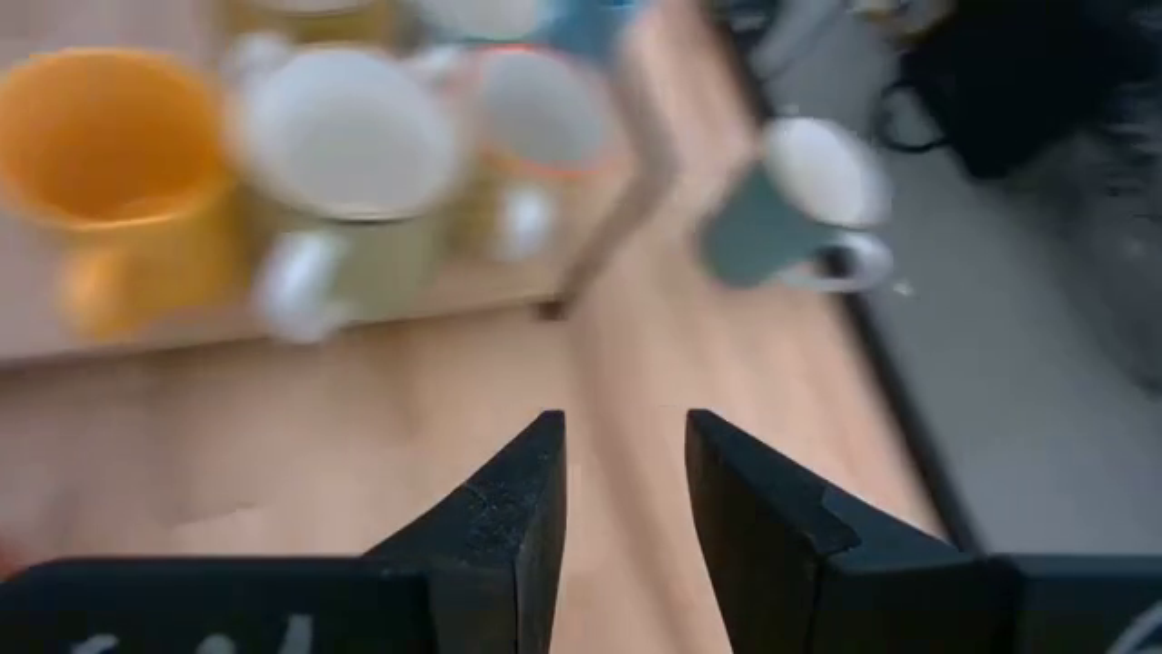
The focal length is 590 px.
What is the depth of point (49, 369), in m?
0.313
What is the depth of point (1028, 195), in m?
2.339
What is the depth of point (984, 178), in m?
2.220
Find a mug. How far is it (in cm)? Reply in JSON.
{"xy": [115, 162], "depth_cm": 26.8}
